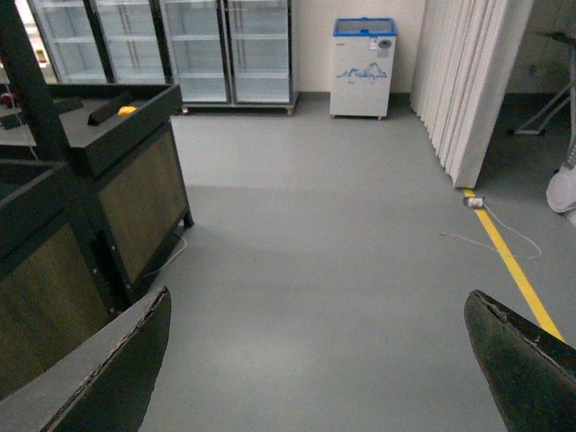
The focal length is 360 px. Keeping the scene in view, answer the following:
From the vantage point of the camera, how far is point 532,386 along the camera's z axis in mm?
76

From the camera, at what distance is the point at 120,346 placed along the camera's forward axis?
0.074 m

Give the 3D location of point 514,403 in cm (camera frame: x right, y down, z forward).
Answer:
(5.2, 4.2, 8.2)

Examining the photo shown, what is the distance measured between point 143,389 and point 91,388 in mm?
21

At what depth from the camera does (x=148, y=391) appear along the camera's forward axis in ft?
0.285

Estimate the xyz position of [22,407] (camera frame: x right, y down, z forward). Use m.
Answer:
(-0.044, 0.031, 0.060)

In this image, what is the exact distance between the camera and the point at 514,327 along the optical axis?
0.082m

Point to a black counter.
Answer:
[109,172]

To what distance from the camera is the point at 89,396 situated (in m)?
0.065

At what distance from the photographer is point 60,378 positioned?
0.065 metres

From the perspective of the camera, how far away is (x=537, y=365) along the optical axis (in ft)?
0.244

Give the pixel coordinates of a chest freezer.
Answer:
(362, 66)

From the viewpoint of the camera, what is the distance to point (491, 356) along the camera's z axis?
0.289ft
